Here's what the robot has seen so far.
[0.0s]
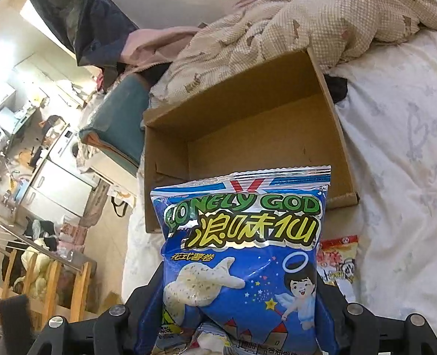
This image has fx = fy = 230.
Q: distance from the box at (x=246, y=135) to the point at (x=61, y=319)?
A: approximately 349 millimetres
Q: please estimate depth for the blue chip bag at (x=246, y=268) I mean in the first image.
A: approximately 80 millimetres
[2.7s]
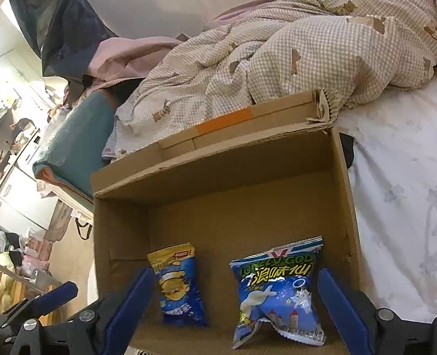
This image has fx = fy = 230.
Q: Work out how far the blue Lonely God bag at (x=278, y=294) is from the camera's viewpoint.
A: approximately 173 millimetres
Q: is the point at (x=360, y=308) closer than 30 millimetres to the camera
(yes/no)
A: no
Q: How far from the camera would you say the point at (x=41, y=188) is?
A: approximately 781 millimetres
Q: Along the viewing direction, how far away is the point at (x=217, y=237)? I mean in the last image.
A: approximately 278 millimetres
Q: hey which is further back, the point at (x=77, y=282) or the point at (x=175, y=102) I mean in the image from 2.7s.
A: the point at (x=77, y=282)
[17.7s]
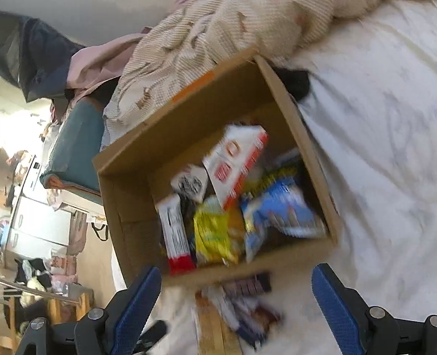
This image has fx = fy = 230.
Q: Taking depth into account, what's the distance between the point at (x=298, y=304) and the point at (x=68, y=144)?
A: approximately 750 millimetres
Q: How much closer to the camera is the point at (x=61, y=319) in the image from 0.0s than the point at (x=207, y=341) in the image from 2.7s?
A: 135 millimetres
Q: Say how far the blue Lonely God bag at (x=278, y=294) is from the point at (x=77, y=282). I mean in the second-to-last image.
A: approximately 1582 millimetres
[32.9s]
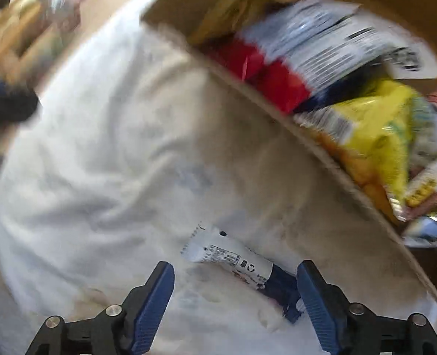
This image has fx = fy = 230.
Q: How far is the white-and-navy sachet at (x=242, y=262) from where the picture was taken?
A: approximately 121 millimetres
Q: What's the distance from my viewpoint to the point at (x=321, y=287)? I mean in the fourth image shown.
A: approximately 76 millimetres
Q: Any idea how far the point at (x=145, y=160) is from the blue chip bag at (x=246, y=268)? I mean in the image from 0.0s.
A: approximately 306 millimetres
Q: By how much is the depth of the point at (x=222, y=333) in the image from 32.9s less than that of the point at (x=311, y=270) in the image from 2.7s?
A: 59 millimetres
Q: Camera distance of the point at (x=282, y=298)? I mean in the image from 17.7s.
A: approximately 226 millimetres
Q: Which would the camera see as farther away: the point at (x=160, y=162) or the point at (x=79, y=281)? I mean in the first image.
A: the point at (x=79, y=281)
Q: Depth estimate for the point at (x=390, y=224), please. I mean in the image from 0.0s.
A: approximately 190 millimetres
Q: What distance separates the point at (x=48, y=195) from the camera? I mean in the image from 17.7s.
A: approximately 840 millimetres
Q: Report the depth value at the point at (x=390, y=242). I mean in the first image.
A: approximately 181 millimetres
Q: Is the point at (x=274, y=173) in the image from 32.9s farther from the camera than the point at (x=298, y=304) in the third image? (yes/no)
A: no
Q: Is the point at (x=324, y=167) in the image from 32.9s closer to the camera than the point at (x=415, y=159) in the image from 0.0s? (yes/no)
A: yes
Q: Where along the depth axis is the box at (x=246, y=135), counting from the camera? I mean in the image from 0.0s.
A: approximately 369 millimetres
